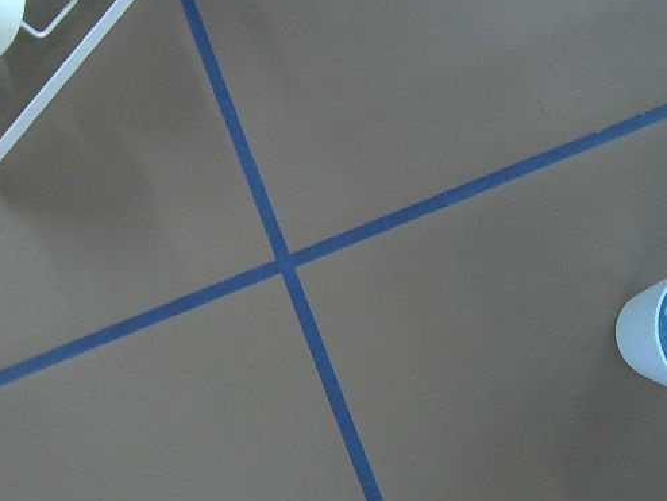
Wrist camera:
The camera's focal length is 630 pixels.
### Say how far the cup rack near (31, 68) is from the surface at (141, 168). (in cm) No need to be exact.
11

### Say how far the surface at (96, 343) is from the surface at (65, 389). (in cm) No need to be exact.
4

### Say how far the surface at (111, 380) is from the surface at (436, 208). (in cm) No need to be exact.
25

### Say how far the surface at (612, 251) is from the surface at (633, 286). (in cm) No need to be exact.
3

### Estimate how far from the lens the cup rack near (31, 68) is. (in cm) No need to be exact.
45

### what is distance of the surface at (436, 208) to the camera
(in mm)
429

